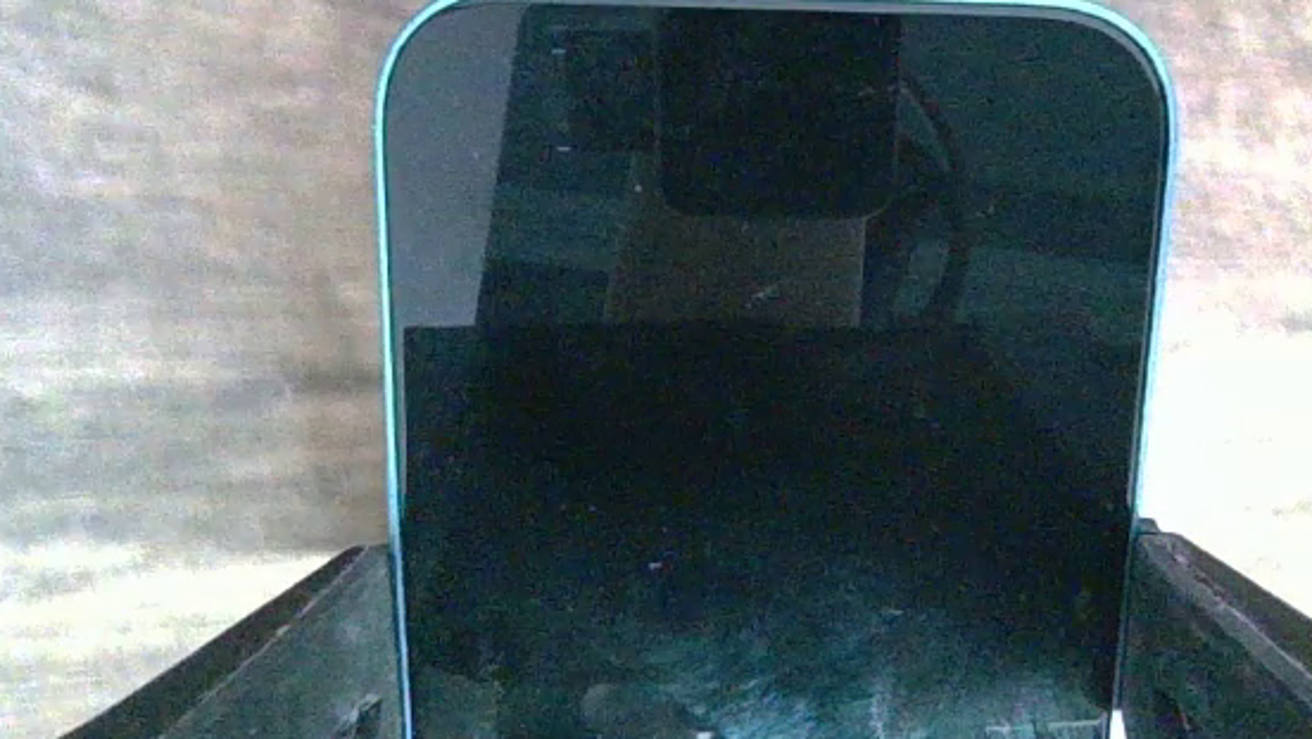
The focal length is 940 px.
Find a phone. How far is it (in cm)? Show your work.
Location: (773, 276)
Edge pixels: (388, 396), (1144, 403)
Size in the image = √((1144 - 388)² + (403 - 396)²) = 756 px
Real size ≈ 6.9 cm
Depth = focal length · real size / size in the image = 940 · 6.9 / 756 = 8.6 cm
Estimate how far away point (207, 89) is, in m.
0.086
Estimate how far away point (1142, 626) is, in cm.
8.8
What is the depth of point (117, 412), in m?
0.093
